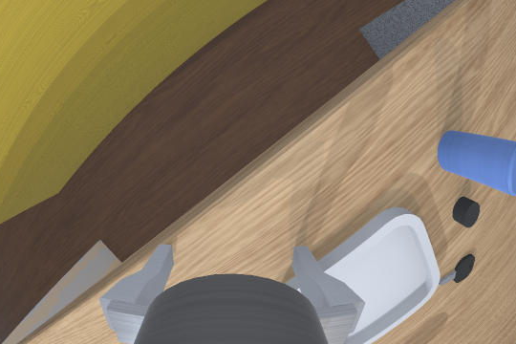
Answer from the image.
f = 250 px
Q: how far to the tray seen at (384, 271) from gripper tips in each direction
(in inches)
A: right 4.0 inches, down 0.7 inches, back 0.0 inches
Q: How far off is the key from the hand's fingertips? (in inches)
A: approximately 7.7 inches
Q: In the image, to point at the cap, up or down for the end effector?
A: up
